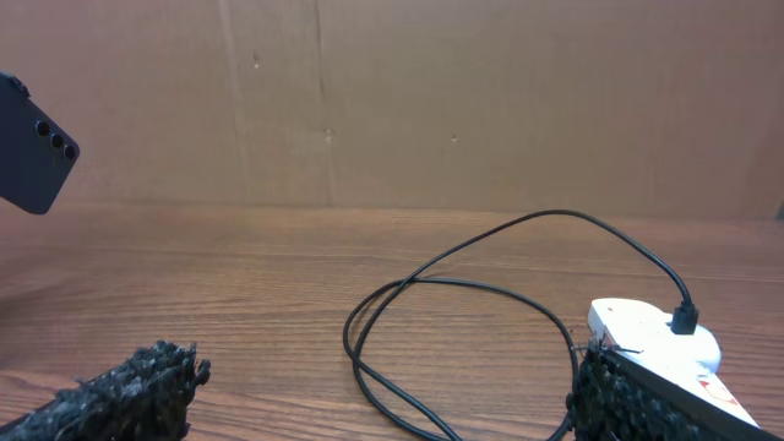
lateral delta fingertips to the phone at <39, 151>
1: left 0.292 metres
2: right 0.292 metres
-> 1
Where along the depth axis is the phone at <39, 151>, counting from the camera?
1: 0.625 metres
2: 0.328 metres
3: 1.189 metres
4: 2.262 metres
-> 2
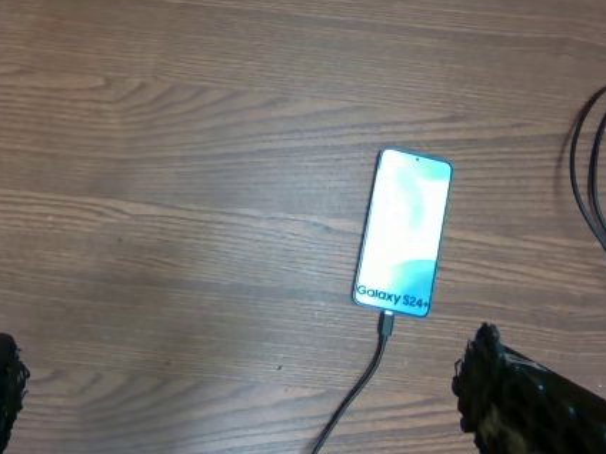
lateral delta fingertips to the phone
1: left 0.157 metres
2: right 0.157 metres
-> 2
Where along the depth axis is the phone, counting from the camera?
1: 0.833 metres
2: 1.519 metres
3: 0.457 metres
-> 3
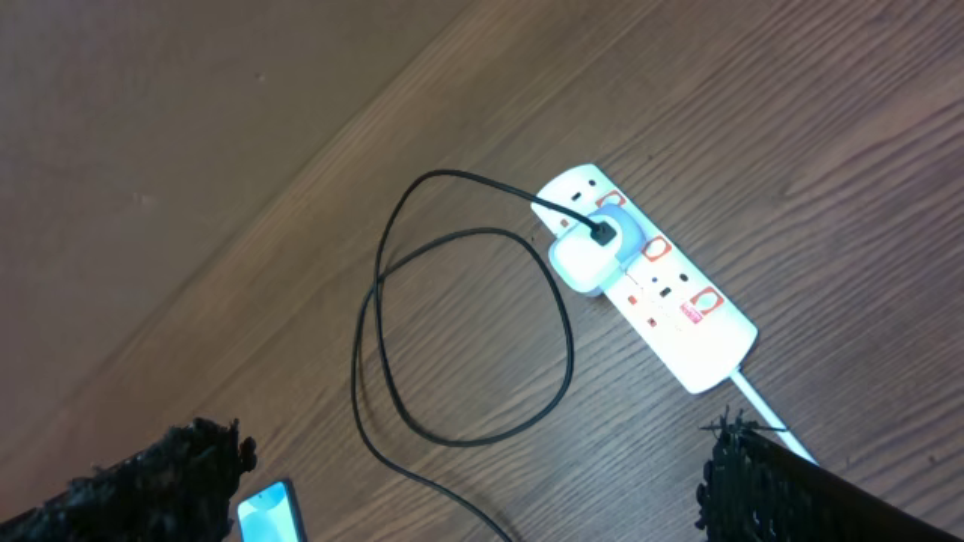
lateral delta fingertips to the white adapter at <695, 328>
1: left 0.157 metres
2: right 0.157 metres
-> 2
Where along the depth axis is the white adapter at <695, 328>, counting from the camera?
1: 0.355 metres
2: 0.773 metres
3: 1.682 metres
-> 1
